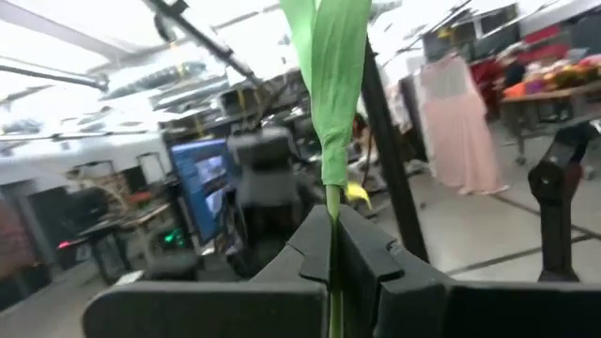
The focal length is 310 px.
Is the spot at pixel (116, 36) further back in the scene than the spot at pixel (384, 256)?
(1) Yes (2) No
1
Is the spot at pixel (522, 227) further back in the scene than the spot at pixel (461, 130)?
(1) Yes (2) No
2
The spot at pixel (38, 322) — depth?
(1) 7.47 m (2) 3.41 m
2
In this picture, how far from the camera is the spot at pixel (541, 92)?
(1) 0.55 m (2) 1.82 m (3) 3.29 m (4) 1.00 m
3
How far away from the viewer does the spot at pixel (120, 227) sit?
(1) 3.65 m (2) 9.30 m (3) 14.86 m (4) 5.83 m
1
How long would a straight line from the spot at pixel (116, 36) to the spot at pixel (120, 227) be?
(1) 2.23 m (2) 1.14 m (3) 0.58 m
1
